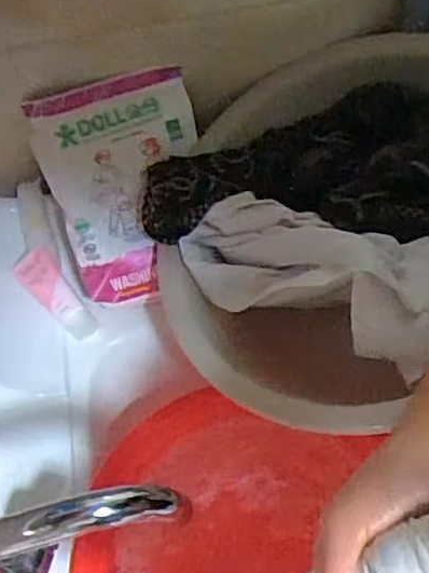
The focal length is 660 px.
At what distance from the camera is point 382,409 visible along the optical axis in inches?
19.12

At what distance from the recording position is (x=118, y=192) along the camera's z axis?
624 mm

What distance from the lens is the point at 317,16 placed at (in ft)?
2.056

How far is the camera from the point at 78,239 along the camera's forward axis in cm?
62.4

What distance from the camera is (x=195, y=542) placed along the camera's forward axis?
0.591m

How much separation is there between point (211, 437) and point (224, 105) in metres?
0.323

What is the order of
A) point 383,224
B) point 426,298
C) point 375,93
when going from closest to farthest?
point 426,298
point 383,224
point 375,93

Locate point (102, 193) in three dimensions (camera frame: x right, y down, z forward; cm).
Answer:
(-10.2, -8.5, 62.2)

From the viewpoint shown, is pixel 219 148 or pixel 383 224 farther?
pixel 219 148

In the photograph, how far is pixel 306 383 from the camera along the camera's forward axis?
0.527m

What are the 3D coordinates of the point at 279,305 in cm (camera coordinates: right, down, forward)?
(5.8, 1.7, 58.9)

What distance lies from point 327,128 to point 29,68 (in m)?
0.278

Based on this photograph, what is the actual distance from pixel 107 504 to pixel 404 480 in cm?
17.2

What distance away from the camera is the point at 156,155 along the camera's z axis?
24.90 inches

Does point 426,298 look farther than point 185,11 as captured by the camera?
No

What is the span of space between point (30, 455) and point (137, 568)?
0.141 metres

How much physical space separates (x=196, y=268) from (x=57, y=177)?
5.92 inches

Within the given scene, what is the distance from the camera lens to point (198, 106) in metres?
0.644

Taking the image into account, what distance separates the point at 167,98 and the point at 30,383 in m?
0.296

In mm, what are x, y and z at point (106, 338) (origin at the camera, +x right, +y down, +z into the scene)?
(-111, 53, 685)

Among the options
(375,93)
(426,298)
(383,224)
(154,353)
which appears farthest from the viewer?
(154,353)

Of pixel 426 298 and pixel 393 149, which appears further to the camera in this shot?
pixel 393 149

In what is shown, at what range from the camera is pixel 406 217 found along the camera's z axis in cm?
55.4
